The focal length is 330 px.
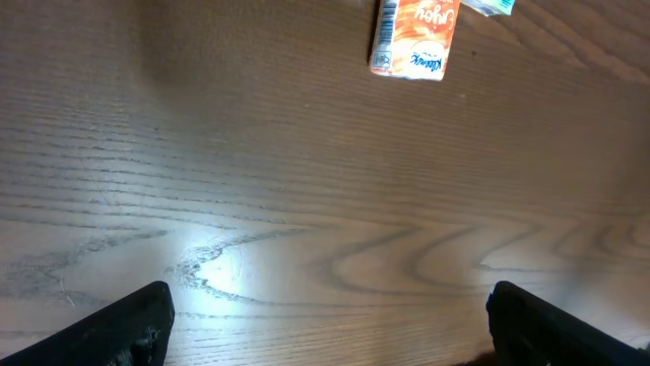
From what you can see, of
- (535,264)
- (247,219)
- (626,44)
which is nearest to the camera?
(247,219)

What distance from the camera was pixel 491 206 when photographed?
0.365 meters

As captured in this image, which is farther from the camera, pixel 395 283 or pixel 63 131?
pixel 395 283

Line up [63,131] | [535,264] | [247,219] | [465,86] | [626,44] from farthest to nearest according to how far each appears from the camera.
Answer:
[535,264]
[626,44]
[465,86]
[247,219]
[63,131]

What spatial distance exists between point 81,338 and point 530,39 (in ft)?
1.261

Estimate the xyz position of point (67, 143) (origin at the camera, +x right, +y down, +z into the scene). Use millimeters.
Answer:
(-152, -24, 192)

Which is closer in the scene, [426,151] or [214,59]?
[214,59]

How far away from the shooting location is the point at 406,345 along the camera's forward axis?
38.3 centimetres

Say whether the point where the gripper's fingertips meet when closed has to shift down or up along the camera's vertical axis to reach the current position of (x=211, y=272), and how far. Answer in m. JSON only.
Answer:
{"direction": "down", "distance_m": 0.035}

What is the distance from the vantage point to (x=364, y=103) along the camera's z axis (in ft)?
0.858

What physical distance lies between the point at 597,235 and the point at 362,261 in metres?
0.409

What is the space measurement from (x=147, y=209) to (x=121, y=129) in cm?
5.5

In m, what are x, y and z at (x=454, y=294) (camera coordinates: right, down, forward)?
(0.151, 0.131, 0.389)

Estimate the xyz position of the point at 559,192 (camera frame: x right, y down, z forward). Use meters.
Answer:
(0.292, 0.011, 0.411)

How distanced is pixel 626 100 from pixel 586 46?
122 millimetres

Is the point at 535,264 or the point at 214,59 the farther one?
the point at 535,264

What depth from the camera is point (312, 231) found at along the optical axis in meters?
0.280

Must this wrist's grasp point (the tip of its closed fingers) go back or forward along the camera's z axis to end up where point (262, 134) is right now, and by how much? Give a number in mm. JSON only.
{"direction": "forward", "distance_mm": 142}

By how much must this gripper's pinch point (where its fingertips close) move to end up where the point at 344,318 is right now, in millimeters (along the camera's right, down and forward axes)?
(19, 101, 233)

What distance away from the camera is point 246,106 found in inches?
8.89

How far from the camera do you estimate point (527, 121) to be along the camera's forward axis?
1.134 ft

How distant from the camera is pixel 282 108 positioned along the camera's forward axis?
0.237m

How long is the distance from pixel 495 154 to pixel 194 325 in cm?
32.6

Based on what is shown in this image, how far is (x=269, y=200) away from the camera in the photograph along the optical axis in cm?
25.5

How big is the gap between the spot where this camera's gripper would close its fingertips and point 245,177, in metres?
0.162

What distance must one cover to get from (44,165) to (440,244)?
33.6 centimetres

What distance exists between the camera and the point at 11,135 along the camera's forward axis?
0.591ft
